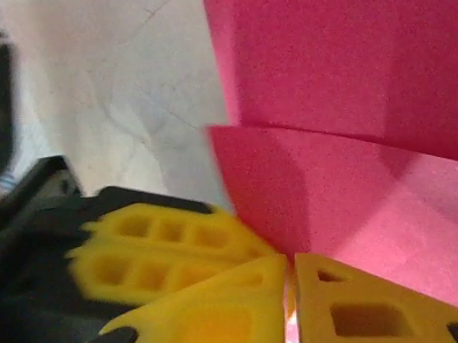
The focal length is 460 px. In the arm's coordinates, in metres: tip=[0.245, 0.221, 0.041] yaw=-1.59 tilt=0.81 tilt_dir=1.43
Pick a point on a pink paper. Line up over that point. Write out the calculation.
Pink paper: pixel (330, 195)
Where the gripper would land: (380, 216)
Offset right in the image: about -0.015 m
Offset up in the image: about 0.000 m
Image right, in the arm's axes = (cos(yaw), sin(yaw)) = (cos(-1.59), sin(-1.59)) = (-0.019, -1.000)
Image up, in the arm's axes = (-sin(yaw), cos(yaw)) = (1.000, -0.019)
Move = offset right * image right + offset up * image up = -0.015 * (-0.019, -1.000) + 0.000 * (1.000, -0.019) = (0.000, 0.015) m
New position = tip + move = (0.245, 0.221) + (0.000, 0.015) = (0.245, 0.236) m
Length of the move = sqrt(0.000^2 + 0.015^2) = 0.015 m
Lined up before moving (within 0.02 m)? 0.015 < 0.02, so yes
